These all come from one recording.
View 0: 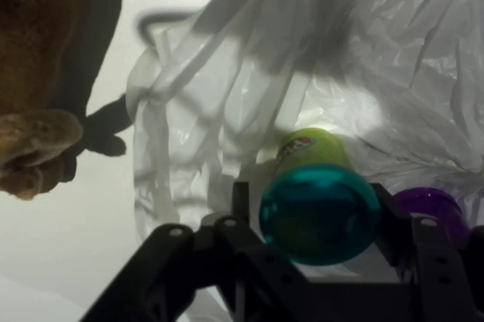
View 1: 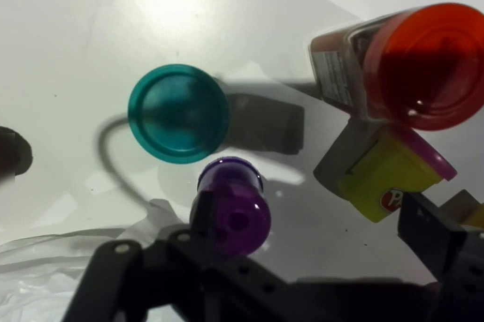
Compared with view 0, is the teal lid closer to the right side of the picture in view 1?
no

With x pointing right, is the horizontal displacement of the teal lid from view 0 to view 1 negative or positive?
negative

